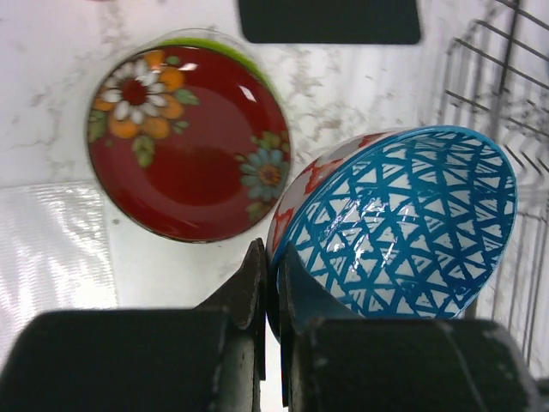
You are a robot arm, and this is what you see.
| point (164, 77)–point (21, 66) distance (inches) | 4.1 |
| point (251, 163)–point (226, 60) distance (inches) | 3.5 |
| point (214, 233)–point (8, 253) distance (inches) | 6.1 |
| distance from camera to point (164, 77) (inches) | 10.5 |
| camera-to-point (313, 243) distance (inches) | 6.3 |
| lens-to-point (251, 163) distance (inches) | 11.4 |
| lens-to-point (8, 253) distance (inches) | 9.8 |
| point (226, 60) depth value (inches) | 11.1 |
